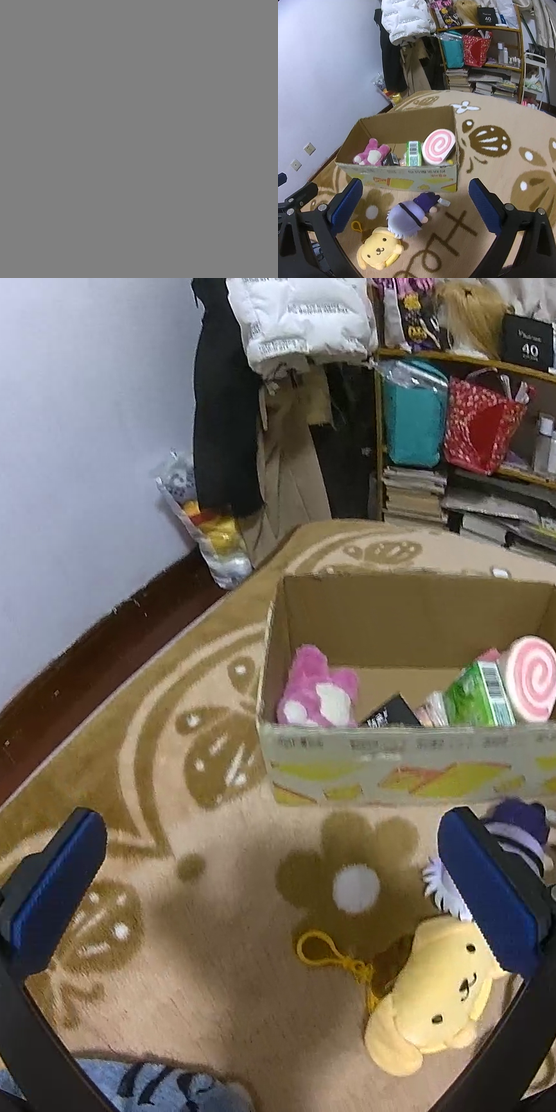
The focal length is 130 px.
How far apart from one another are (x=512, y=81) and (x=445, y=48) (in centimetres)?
62.3

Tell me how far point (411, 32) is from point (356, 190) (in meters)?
0.906

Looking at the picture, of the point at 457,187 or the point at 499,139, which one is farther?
the point at 499,139

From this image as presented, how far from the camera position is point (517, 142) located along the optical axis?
0.903ft

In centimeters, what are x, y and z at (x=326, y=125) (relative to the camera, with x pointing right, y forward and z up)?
(-77.9, 95.0, 11.7)

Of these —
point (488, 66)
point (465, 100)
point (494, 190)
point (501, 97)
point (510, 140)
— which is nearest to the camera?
point (494, 190)

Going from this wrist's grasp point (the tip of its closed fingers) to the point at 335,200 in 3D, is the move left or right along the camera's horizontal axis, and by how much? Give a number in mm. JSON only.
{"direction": "left", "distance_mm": 57}

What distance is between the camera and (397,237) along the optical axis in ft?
0.578

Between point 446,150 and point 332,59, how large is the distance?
115.3 centimetres

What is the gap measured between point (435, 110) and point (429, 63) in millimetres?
1023

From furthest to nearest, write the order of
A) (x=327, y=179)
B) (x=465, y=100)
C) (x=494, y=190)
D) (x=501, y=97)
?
(x=501, y=97), (x=465, y=100), (x=327, y=179), (x=494, y=190)

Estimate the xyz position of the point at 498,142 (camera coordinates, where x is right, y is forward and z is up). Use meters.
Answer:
(0.212, 0.296, -0.007)

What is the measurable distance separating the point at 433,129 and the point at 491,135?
6.40 inches

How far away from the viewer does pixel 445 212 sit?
0.221 meters

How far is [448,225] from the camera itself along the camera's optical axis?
202mm

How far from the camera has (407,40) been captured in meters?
0.803

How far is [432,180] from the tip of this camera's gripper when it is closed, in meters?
0.092

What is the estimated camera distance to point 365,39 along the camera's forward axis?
0.912 m

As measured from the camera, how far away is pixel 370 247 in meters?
0.159

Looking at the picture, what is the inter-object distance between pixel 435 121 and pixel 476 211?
212mm

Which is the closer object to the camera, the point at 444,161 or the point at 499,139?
the point at 444,161

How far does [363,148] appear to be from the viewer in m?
0.338

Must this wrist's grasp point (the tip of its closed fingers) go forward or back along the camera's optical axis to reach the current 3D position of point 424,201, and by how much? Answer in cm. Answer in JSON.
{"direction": "forward", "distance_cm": 8.8}

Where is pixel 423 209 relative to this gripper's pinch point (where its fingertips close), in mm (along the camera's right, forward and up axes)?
(11, 74, -80)

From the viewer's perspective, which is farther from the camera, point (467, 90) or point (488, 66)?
point (467, 90)

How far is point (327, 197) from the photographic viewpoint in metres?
0.310

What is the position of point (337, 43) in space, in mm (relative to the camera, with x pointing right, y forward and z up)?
(-667, 748, 824)
